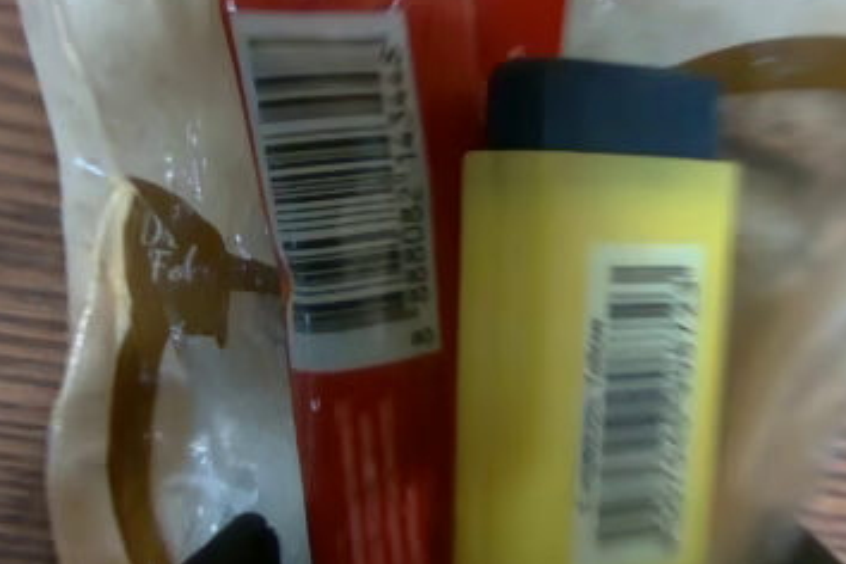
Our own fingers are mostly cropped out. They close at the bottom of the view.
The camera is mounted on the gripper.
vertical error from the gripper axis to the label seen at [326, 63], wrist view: up by 5.9 cm
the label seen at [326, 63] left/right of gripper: left
